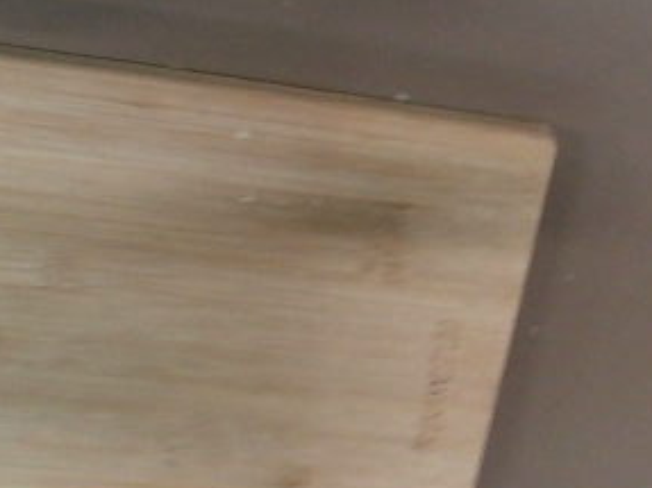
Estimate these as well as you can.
**What's the 3D distance point column 494, row 271 to the wooden cutting board seen at column 160, row 339?**
Around 13.6 centimetres.

**Determine the distance from point column 187, row 300 to point column 332, row 182.**
7.6 centimetres

**Report the depth value at point column 494, row 271.**
Approximately 34.6 centimetres.

**distance point column 584, row 375 and point column 364, row 332**
Best guess: 10.3 centimetres.

**distance from camera to point column 584, row 375?**
38.3 centimetres from the camera.

**Compute the depth difference, point column 164, row 452 minus point column 519, row 237.**
It's 5.3 centimetres deeper.

